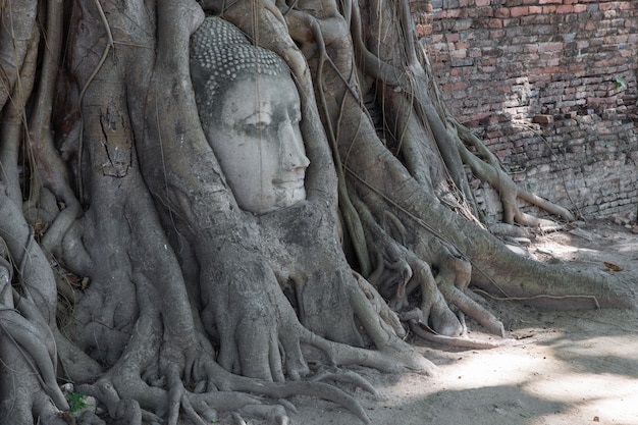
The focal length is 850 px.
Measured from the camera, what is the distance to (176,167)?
4.48 meters

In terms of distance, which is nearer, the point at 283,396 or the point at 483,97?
the point at 283,396

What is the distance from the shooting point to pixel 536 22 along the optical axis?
25.5ft

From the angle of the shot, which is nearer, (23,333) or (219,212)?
(23,333)

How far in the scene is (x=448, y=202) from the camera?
6.22m

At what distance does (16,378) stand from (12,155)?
1.32m

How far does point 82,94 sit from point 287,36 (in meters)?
1.27

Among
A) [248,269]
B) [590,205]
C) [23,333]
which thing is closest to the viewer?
[23,333]

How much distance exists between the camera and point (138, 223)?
453 centimetres

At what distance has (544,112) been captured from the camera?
800cm

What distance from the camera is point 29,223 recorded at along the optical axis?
443 cm

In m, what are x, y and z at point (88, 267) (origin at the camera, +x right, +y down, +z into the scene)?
(-1.23, 0.29, 4.52)

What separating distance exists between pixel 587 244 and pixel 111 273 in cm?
437

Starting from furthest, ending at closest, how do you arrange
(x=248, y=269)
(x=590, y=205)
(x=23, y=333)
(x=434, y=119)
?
(x=590, y=205) > (x=434, y=119) > (x=248, y=269) > (x=23, y=333)

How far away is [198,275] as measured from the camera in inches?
182

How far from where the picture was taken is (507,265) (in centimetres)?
571

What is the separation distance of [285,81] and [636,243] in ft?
13.0

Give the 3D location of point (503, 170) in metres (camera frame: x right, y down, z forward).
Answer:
(1.62, -0.37, 7.40)

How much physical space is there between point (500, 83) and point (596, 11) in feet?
4.27

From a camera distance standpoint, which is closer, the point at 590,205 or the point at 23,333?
the point at 23,333

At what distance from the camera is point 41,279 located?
412cm

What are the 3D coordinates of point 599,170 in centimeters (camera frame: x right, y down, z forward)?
(272, -41, 822)

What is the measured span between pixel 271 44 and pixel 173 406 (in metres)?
2.23
